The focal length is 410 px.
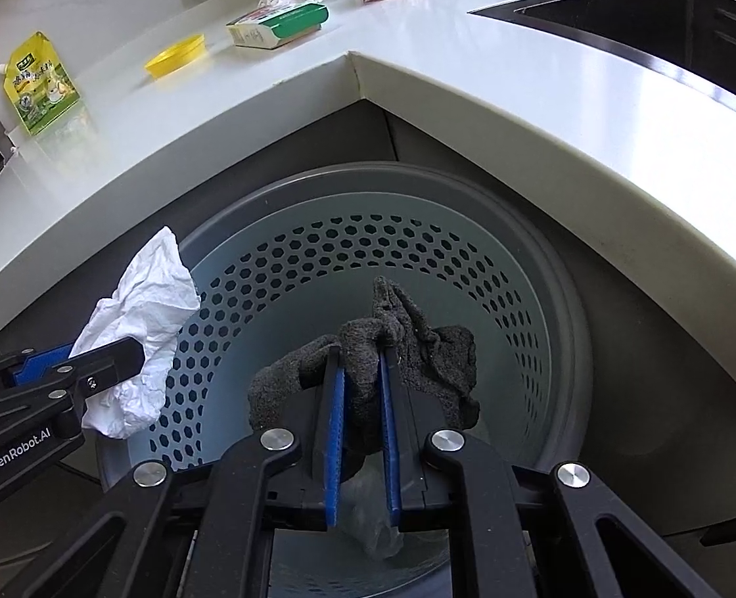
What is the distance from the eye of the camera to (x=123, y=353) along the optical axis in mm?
149

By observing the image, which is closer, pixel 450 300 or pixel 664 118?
pixel 664 118

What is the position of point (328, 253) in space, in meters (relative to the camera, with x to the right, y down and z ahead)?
(-0.030, -0.035, 0.306)

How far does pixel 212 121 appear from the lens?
0.706 ft

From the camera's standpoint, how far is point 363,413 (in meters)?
0.114

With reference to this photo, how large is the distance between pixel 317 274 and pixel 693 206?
0.269 m

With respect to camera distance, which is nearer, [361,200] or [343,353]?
[343,353]

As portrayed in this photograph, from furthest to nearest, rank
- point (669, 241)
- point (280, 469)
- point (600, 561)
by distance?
1. point (669, 241)
2. point (280, 469)
3. point (600, 561)

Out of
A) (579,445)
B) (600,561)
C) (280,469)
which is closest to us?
(600,561)

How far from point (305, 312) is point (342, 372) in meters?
0.235

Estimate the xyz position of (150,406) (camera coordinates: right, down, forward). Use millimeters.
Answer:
(-105, 54, 172)

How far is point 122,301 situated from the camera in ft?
0.570

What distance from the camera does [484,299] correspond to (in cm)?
26.0

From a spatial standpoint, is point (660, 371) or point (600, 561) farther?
point (660, 371)

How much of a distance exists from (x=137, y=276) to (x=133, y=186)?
7.4 centimetres

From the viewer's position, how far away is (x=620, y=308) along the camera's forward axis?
0.489ft

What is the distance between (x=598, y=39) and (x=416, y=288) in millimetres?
220

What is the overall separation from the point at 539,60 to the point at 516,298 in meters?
0.127

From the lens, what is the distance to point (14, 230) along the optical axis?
22.8 cm

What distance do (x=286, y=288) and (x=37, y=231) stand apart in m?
0.200

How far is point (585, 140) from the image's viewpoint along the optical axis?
0.388 feet

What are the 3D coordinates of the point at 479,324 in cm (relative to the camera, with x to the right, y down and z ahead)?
(7.9, 1.9, 28.0)

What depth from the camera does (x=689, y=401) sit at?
0.409ft
